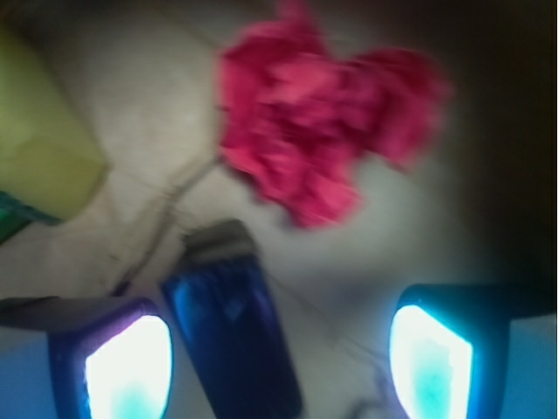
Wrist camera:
Input: So how far away from us is the spot at column 64, row 292 in this picture? I need it in centimeters.
Output: Around 10 centimetres.
Input: what depth is the spot at column 340, row 73 at
I need it in centimeters.
Output: Around 6 centimetres.
Input: What distance is the spot at column 370, row 20 from the camera at? I need it in centimeters.
Output: Around 8 centimetres.
Input: Which one's further back, the spot at column 445, row 167 or the spot at column 437, row 49?
Output: The spot at column 445, row 167.
Input: Tell me the distance from the viewpoint to the spot at column 54, row 231. I need it in centimeters.
Output: Around 10 centimetres.
Input: Find the distance between the spot at column 49, row 66 and the camera. I need it in centimeters.
Output: Around 9 centimetres.
